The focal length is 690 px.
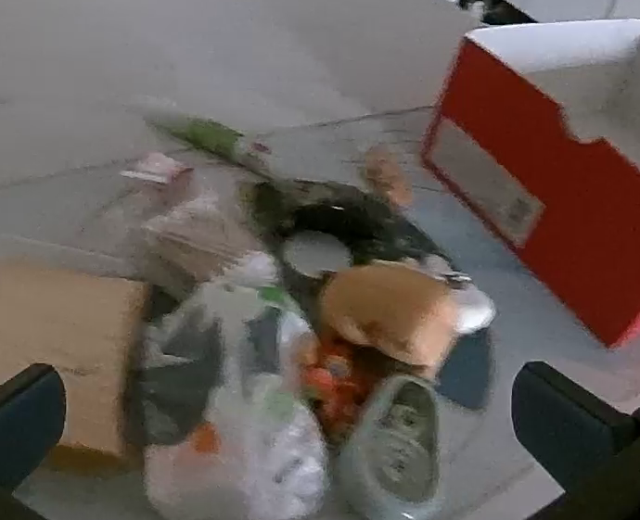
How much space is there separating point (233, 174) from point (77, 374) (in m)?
0.20

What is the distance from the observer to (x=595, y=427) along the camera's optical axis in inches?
4.20

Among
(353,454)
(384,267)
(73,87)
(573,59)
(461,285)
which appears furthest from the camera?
(573,59)

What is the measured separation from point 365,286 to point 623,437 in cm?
25.4

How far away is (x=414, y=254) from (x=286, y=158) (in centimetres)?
11.2

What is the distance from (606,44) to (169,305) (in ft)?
1.49

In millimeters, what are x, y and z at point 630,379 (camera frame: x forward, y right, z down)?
(406, 197, 79)

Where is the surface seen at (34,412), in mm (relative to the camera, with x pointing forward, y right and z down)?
(125, -55, 31)

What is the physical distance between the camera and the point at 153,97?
1.634 feet

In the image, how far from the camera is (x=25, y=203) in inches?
15.39

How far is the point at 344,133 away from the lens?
52.2 centimetres

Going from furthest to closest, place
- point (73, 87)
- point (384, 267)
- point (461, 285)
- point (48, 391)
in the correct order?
point (73, 87), point (461, 285), point (384, 267), point (48, 391)

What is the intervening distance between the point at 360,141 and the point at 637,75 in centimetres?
31.3

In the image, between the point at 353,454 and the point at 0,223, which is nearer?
the point at 353,454

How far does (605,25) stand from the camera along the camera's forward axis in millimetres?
553

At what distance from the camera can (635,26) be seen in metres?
0.58

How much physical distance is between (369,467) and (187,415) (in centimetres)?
8.4

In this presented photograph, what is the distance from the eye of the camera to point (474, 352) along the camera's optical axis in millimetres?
395

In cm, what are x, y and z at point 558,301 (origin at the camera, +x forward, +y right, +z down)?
(44.3, 15.9, 2.9)

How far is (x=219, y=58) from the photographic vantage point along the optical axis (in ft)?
1.83

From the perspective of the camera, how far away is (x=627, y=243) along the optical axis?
15.28 inches

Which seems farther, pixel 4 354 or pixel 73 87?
pixel 73 87

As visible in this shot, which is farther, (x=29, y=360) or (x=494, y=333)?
(x=494, y=333)
